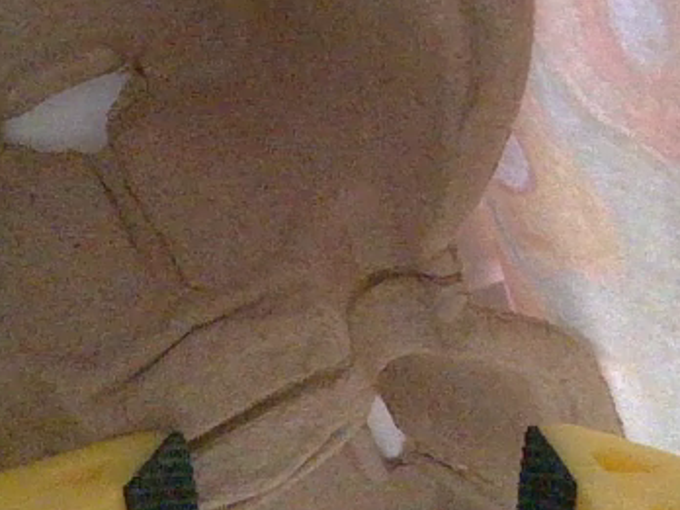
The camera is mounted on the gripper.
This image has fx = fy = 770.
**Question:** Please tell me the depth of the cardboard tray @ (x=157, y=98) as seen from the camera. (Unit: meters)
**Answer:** 0.119 m

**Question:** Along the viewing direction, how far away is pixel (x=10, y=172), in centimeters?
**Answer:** 11.5 cm

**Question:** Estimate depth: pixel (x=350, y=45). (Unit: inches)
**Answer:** 4.7 in

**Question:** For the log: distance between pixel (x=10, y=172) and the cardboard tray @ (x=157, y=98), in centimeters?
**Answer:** 2.5 cm

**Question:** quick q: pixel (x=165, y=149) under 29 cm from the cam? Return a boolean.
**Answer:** true

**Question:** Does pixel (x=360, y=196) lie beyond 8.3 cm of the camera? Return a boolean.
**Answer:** true

